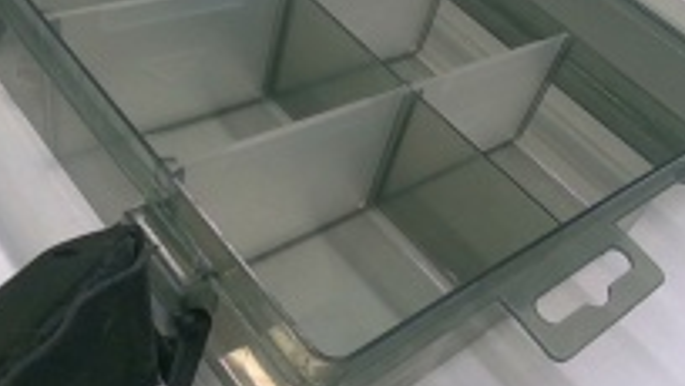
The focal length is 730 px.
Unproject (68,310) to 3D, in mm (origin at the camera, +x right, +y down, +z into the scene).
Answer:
(-25, 11, 70)

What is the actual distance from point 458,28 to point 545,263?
0.117 m

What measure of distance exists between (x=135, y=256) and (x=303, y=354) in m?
0.039

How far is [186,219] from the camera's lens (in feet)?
0.423

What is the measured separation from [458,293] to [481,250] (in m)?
0.043

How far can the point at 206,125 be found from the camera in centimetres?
20.7

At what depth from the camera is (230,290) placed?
0.408ft

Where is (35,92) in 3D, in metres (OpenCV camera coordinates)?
(-0.071, -0.023, 0.176)

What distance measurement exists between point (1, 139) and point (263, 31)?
0.232ft

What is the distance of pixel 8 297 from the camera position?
0.235ft

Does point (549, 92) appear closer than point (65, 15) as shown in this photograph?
No

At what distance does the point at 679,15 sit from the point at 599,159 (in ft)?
0.471

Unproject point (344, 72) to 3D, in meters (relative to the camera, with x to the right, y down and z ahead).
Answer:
(0.001, -0.031, 0.187)

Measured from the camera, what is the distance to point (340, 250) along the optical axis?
186 millimetres

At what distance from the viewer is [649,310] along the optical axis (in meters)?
0.197

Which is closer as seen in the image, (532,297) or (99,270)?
(99,270)

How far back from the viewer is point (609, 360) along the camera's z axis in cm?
18.1

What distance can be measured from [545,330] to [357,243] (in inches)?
2.47

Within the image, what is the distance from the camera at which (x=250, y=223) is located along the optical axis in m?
0.166

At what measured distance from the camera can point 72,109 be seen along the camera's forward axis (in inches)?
6.13

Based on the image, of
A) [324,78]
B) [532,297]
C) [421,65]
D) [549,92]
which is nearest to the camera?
[532,297]

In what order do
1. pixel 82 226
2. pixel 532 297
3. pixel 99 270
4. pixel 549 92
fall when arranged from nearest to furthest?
pixel 99 270
pixel 532 297
pixel 82 226
pixel 549 92

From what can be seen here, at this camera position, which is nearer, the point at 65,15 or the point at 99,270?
the point at 99,270
